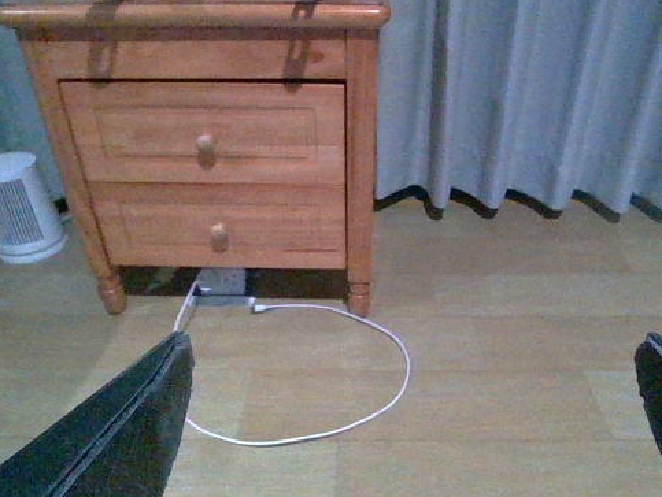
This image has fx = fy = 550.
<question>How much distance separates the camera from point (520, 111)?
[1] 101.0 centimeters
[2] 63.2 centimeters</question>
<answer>[1] 101.0 centimeters</answer>
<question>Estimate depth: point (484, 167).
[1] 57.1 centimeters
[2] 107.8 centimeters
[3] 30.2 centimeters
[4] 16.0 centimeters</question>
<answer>[2] 107.8 centimeters</answer>
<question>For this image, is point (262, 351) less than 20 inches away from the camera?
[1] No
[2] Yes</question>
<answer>[1] No</answer>
